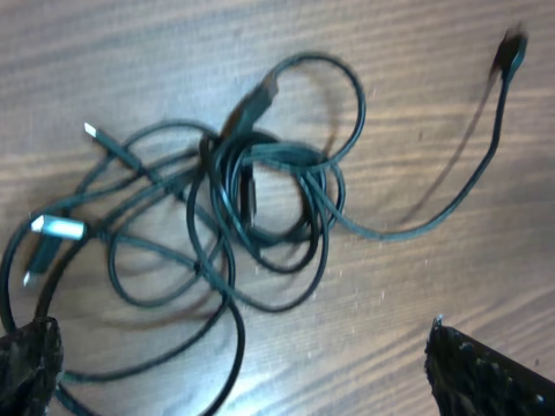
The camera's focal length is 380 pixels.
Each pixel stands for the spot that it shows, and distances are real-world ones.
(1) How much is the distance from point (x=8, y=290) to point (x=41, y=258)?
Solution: 26 millimetres.
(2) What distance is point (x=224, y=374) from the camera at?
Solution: 244 millimetres.
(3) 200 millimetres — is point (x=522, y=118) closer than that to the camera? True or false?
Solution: False.
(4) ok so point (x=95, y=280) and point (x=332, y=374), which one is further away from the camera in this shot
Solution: Point (x=332, y=374).
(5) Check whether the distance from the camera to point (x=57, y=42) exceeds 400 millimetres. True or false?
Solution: False.
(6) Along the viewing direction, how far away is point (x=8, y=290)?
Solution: 201 millimetres.
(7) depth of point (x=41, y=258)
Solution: 203 millimetres.
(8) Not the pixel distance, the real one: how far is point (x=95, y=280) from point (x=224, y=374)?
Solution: 103 millimetres.
